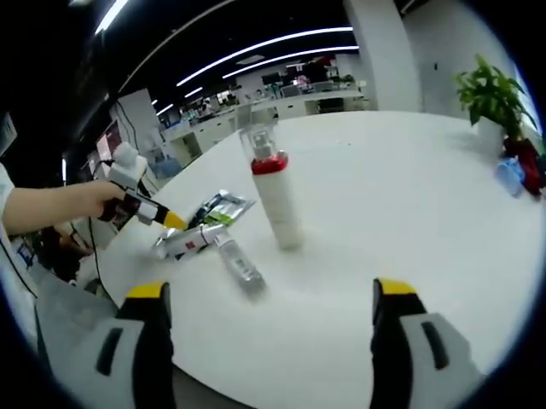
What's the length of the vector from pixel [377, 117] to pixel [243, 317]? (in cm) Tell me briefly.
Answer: About 94.6cm.
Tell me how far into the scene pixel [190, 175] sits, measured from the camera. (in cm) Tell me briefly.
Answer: Roughly 64.7cm from the viewpoint.
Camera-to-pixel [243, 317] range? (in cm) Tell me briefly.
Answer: Close to 17.6cm.
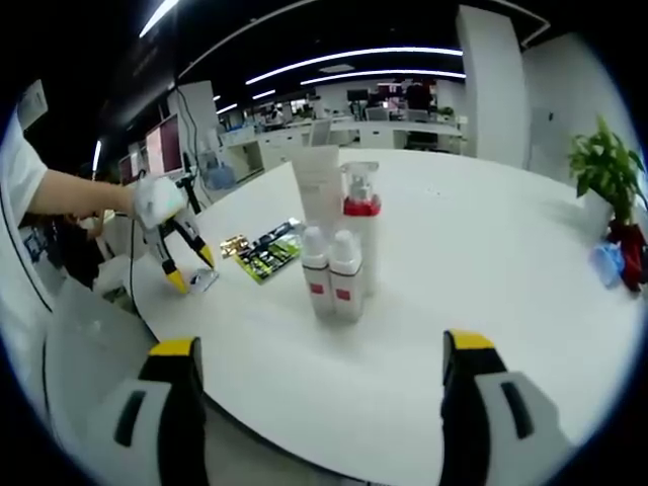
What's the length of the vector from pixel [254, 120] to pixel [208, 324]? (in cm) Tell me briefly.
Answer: About 554.4cm.
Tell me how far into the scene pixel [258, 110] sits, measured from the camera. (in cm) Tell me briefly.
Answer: Roughly 456.8cm from the viewpoint.
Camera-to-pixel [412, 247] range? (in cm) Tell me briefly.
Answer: Close to 33.9cm.
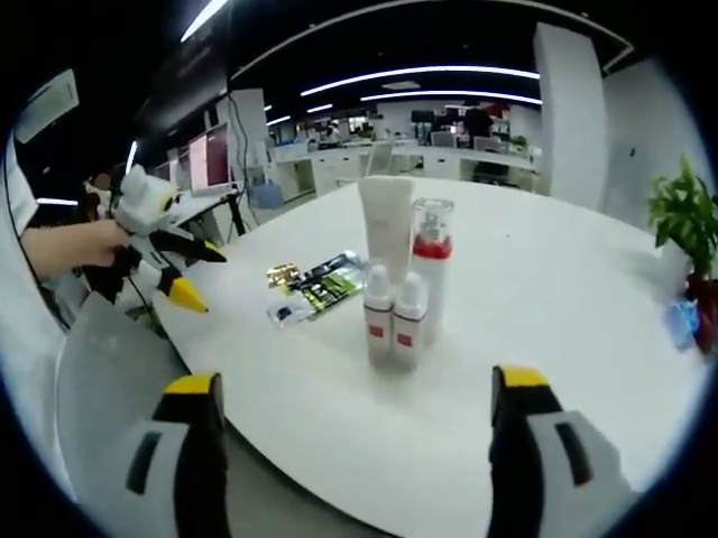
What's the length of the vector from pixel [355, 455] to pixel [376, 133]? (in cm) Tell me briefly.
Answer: About 567.5cm.
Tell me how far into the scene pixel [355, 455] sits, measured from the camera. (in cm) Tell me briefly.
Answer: Roughly 16.3cm from the viewpoint.
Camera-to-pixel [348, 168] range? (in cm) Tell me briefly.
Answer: Close to 259.0cm.
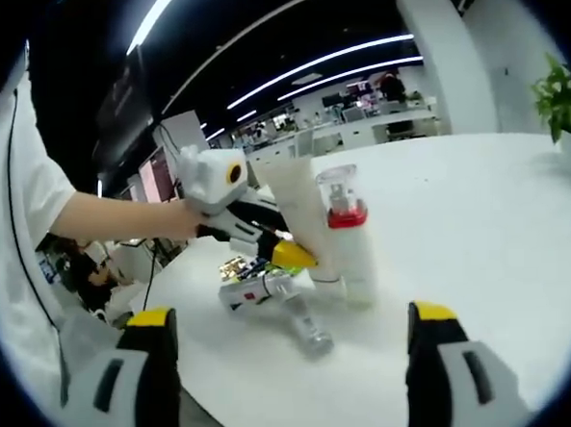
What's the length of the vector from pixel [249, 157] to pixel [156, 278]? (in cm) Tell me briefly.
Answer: About 321.5cm.
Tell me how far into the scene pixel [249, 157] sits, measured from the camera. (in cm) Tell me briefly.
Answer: Roughly 348.6cm from the viewpoint.
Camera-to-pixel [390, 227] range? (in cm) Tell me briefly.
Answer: Close to 33.5cm.
